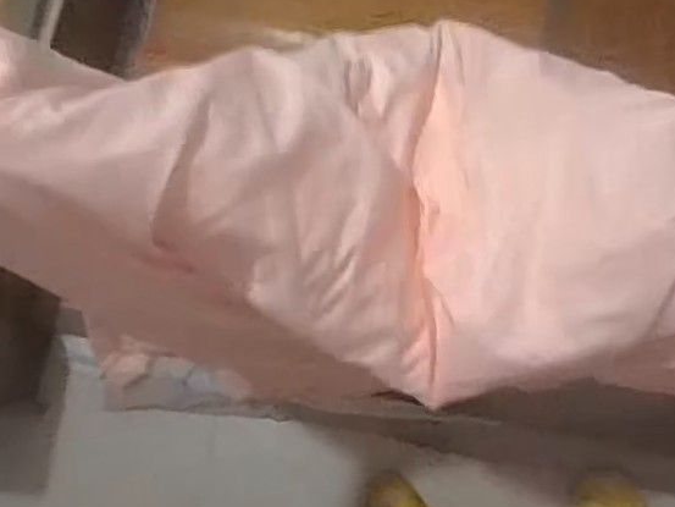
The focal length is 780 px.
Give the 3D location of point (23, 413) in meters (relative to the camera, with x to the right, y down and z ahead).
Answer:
(-0.517, 0.262, 1.319)

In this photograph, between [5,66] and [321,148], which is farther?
[321,148]

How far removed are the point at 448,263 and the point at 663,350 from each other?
0.514 ft

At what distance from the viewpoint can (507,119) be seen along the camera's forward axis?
0.580 m

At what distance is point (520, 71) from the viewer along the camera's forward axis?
2.006 ft

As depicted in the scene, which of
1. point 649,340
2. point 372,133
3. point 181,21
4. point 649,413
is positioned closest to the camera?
point 649,340

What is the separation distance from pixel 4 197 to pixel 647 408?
1.113 m

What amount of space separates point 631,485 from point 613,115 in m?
0.873

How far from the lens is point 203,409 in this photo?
4.218 ft

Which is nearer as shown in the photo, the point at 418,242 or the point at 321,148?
the point at 321,148

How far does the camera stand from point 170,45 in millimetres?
1382

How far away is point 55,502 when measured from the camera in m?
1.372

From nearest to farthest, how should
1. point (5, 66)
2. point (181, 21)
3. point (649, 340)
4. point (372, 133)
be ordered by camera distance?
point (5, 66) → point (649, 340) → point (372, 133) → point (181, 21)

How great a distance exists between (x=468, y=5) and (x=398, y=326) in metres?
1.077

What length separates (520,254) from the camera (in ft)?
1.748

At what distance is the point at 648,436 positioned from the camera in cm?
123.2

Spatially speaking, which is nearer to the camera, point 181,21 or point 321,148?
point 321,148

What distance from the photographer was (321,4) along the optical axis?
146.2cm

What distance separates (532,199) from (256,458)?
82.7 cm

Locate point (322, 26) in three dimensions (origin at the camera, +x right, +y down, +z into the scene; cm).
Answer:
(-2.7, -43.2, 146.7)

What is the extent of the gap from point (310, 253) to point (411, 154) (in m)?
0.162

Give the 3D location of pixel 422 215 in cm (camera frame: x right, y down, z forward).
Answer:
(6.4, -2.9, 58.6)

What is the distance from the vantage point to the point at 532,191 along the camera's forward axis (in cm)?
54.1
